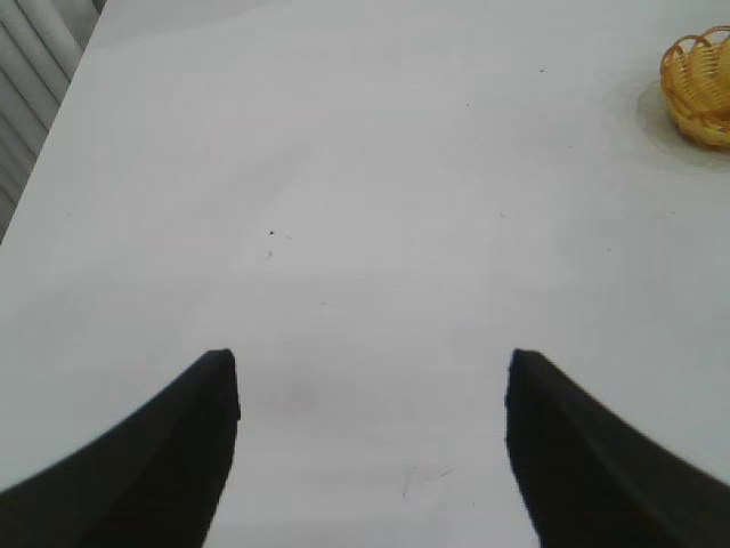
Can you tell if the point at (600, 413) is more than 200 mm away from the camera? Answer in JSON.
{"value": false}
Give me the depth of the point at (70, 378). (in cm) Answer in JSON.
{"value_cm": 37.6}
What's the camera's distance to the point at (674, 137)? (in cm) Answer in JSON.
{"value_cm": 47.8}
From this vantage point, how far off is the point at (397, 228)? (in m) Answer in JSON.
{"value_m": 0.434}
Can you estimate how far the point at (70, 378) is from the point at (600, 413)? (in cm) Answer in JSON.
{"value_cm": 36.5}
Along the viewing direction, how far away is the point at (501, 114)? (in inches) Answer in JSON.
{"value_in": 19.8}
